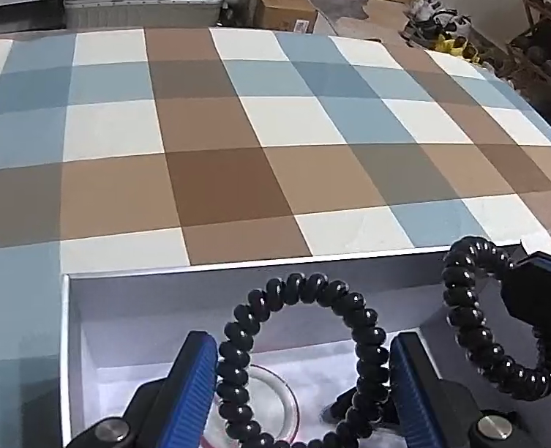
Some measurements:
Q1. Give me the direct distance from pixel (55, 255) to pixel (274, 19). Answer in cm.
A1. Roughly 125.4 centimeters.

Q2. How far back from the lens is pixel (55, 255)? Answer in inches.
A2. Roughly 8.1 inches.

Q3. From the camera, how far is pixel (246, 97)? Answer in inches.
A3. Roughly 13.2 inches.

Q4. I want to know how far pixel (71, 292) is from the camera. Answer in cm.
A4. Roughly 12.6 centimeters.

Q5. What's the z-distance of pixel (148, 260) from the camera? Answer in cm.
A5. Roughly 21.4 centimeters.

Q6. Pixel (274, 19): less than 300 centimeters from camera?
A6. Yes.

